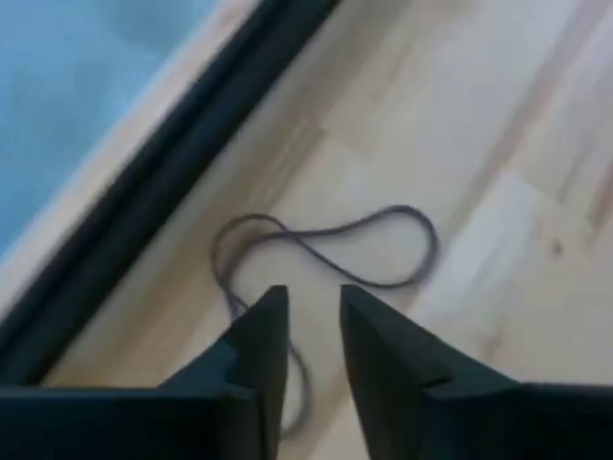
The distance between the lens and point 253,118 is 170 mm.
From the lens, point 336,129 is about 170 mm away.
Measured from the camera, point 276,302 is 91 mm away.
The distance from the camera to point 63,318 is 140 mm.
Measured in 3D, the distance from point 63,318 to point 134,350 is 28 mm.
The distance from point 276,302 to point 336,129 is 99 mm.
